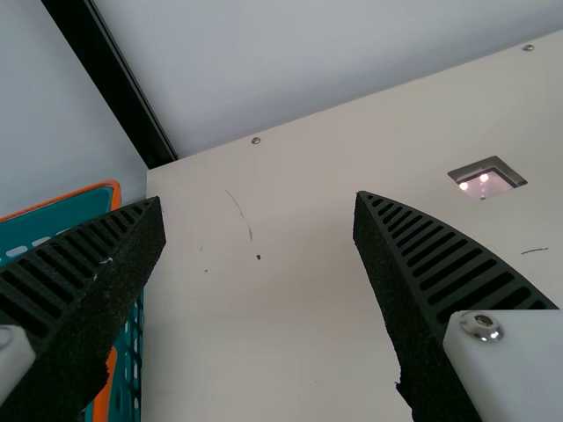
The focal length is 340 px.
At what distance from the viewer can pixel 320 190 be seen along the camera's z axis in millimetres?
416

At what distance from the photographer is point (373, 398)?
0.26 m

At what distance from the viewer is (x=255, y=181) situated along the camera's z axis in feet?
1.48

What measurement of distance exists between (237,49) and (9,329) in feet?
1.58

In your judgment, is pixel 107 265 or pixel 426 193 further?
pixel 426 193

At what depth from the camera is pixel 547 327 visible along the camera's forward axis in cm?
6.7

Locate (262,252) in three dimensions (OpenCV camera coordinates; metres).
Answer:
(-0.021, 0.051, 0.373)

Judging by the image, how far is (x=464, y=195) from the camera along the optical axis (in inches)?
14.58

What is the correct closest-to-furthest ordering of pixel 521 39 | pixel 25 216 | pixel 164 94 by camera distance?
pixel 25 216 → pixel 164 94 → pixel 521 39

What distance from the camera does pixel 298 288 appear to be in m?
0.34

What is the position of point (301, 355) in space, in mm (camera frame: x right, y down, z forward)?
(17, 129, 294)

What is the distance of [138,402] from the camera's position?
0.30 m

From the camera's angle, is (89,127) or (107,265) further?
(89,127)

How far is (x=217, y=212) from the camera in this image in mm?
426

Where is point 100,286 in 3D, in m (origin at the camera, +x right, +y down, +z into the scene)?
(-0.048, 0.021, 0.090)

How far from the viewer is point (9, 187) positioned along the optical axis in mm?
534

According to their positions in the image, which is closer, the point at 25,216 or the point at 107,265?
the point at 107,265

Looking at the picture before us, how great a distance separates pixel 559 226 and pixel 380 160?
0.19 metres

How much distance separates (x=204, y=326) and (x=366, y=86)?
1.478 feet

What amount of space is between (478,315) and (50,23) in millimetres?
522

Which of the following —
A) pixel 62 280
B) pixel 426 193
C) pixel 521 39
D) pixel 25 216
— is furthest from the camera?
pixel 521 39

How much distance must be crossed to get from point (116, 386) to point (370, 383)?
0.662ft

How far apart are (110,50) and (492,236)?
0.47 m
